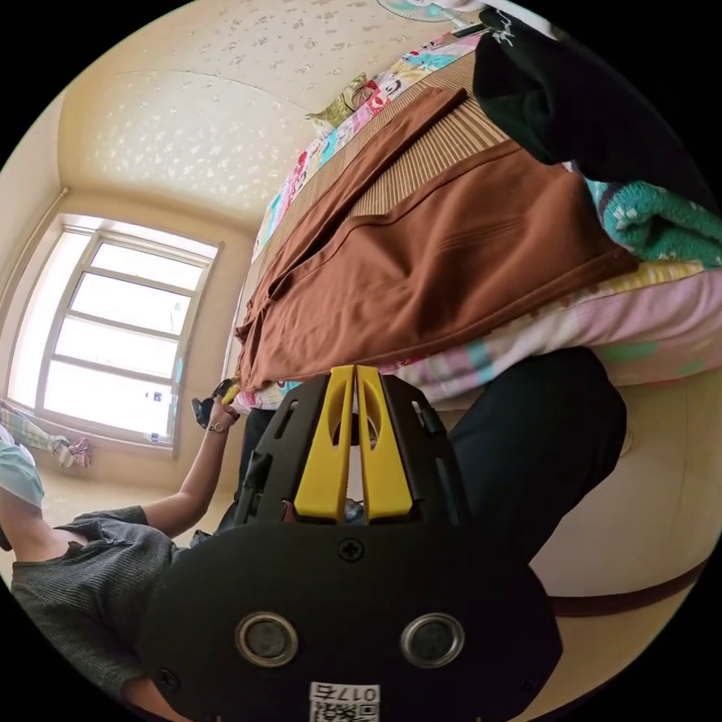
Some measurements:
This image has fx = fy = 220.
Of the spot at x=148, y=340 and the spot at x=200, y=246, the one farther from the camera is the spot at x=200, y=246.
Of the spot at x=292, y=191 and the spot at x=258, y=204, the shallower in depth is the spot at x=292, y=191.
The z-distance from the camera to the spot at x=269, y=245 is 103 cm.
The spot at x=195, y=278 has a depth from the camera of 175 cm.
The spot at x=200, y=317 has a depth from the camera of 160 cm.
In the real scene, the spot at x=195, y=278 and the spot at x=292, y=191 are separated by 139 cm, point to point.
